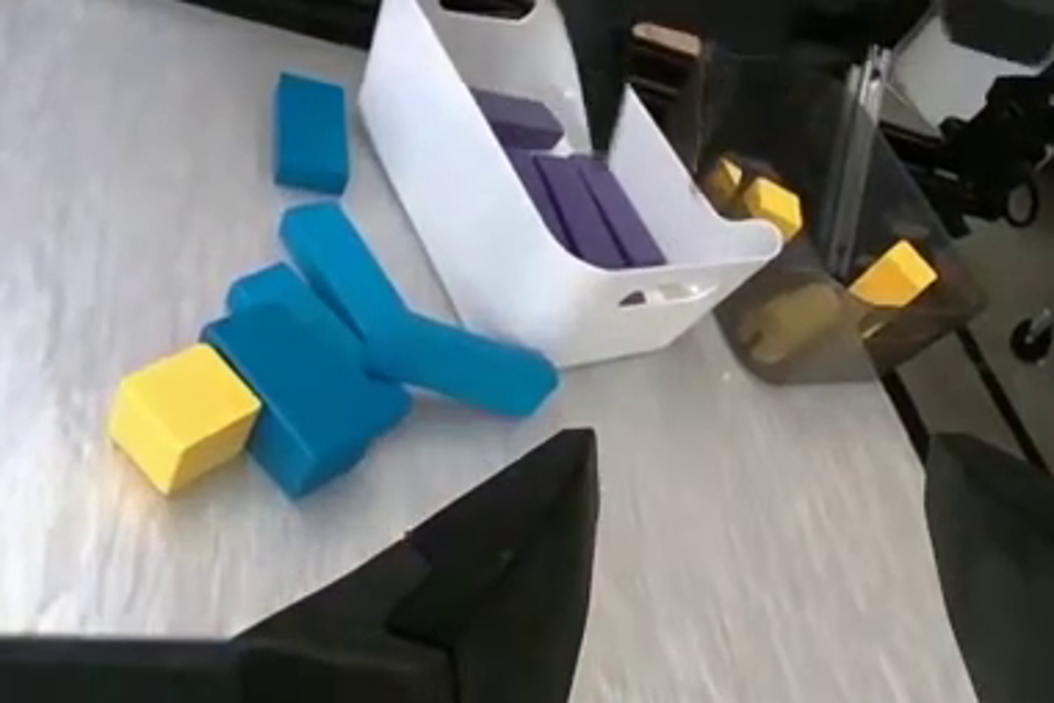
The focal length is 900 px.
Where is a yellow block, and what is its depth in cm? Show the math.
Position in the image: (183, 408)
Edges: (134, 459), (230, 371)
Size in pixels = sqrt((230 - 134)^2 + (459 - 371)^2) = 130 px
Actual size: about 3.9 cm
Distance = focal length * actual size / size in pixels = 900 * 3.9 / 130 = 27.0 cm
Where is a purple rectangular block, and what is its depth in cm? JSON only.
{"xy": [527, 125], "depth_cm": 48.9}
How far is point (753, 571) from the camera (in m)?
0.40
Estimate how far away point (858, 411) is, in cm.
51.7
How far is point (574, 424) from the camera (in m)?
0.40
